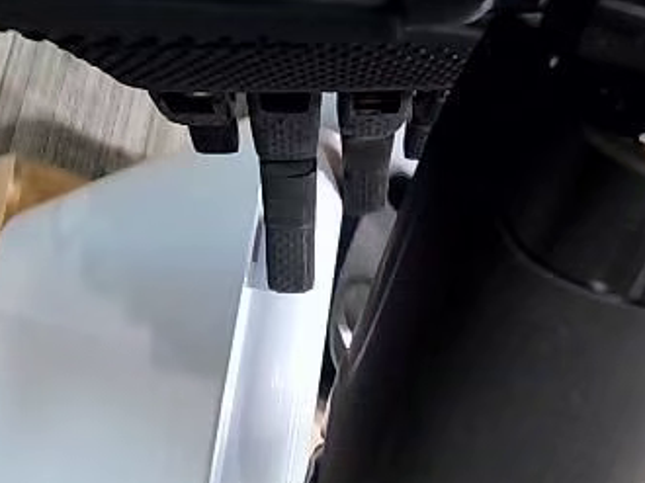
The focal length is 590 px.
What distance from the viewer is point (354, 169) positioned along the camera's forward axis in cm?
17.4

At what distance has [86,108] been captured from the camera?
658 mm

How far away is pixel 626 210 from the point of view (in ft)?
0.196

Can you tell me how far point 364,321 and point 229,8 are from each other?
0.050 metres

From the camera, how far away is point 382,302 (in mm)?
85

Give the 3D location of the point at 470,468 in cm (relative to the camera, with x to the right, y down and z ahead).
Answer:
(2.1, 3.2, 8.6)

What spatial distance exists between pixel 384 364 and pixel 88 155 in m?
0.632

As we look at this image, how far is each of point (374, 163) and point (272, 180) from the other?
0.097 feet

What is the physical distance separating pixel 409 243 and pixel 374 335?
18 mm

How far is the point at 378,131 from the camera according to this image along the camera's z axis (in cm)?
12.7

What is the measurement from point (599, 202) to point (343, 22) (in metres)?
0.034

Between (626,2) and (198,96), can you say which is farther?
(198,96)

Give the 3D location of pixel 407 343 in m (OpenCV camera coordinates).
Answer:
(0.012, 0.014, 0.083)

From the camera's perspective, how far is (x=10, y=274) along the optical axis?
40.4 centimetres

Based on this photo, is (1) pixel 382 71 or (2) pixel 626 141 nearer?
(2) pixel 626 141

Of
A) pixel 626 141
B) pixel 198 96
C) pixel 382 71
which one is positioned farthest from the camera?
pixel 198 96

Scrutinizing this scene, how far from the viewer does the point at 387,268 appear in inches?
3.28

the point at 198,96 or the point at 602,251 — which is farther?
the point at 198,96

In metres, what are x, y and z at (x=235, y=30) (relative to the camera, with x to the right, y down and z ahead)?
(-0.010, -0.025, 0.068)

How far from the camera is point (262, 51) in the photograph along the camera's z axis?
0.075 meters

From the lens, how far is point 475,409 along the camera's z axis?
0.267ft

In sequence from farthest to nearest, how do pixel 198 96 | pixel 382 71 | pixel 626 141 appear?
pixel 198 96 → pixel 382 71 → pixel 626 141
